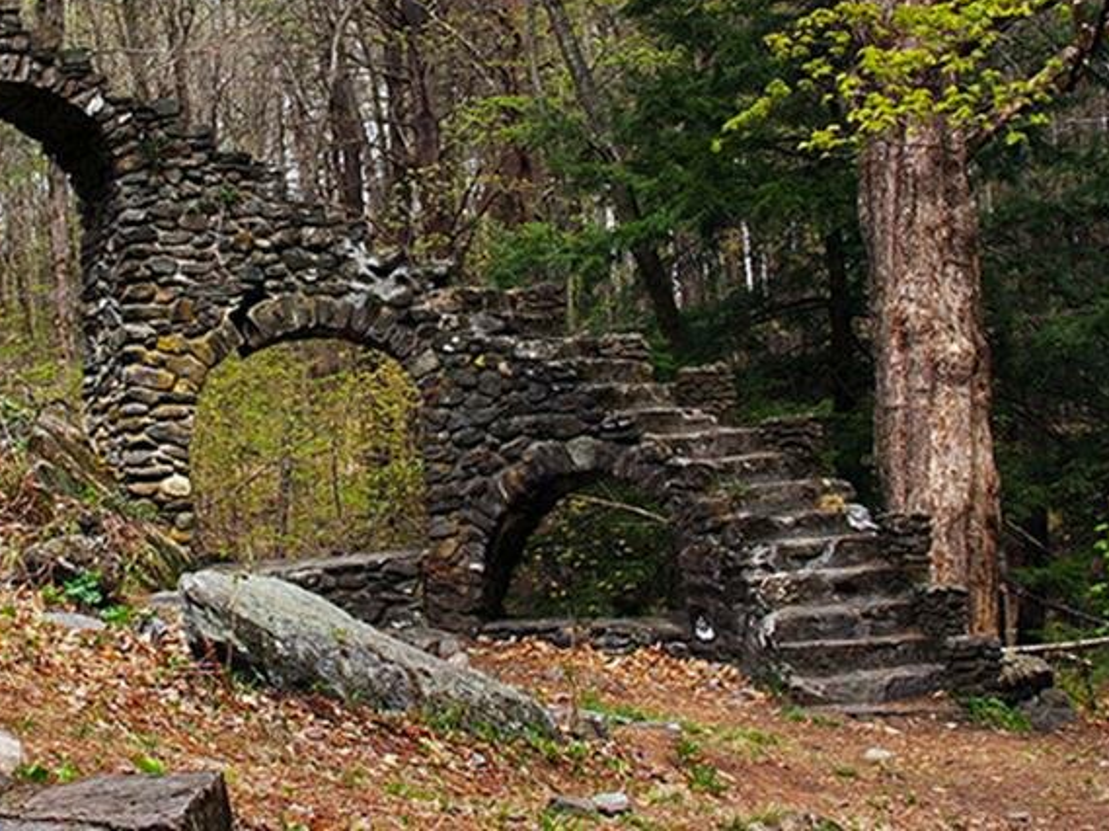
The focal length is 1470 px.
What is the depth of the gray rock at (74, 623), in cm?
663.3
